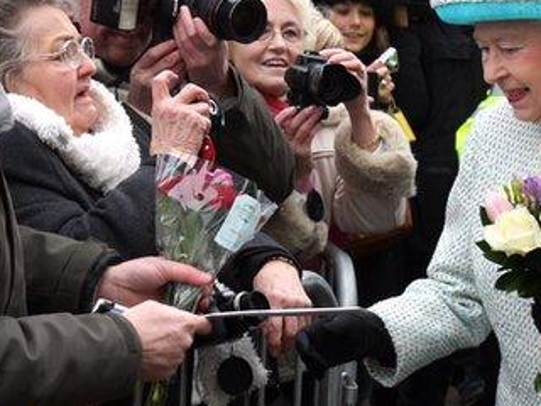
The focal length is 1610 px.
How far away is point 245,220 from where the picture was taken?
363 centimetres

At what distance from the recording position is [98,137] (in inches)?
156

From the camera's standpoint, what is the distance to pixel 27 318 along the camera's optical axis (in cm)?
288

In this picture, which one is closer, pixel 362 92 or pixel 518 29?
pixel 518 29

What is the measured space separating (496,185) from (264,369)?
713 mm

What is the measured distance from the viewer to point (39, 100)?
13.1ft

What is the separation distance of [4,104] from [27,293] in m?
0.71

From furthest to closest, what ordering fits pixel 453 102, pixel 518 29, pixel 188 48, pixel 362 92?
1. pixel 453 102
2. pixel 362 92
3. pixel 188 48
4. pixel 518 29

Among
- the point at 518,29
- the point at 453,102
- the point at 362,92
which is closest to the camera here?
the point at 518,29

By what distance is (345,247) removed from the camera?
18.4 feet

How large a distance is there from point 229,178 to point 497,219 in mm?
668

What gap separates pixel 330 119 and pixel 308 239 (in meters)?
0.70

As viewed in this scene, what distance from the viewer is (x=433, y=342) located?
11.9ft

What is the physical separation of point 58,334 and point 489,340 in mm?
3739

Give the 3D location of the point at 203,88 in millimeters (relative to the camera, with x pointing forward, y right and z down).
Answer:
(4259, -177, -302)

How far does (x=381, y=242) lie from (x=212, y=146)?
188 centimetres

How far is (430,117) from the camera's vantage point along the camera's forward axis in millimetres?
6757

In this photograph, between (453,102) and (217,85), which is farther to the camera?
(453,102)

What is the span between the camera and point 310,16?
5312 mm

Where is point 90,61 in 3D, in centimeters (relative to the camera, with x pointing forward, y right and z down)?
(405, -45, -36)

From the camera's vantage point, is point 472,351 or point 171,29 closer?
point 171,29

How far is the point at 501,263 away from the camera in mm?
3256

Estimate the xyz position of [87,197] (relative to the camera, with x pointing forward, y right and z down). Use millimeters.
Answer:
(3919, -446, -14)
